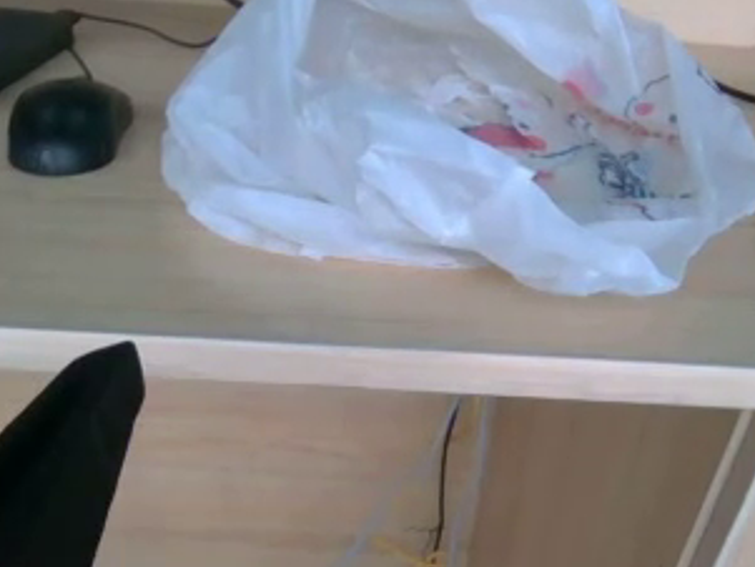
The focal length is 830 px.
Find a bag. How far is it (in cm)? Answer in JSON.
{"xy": [565, 146], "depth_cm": 48.4}
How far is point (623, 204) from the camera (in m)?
0.403
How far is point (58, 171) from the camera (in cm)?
41.2
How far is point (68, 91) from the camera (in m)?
0.429
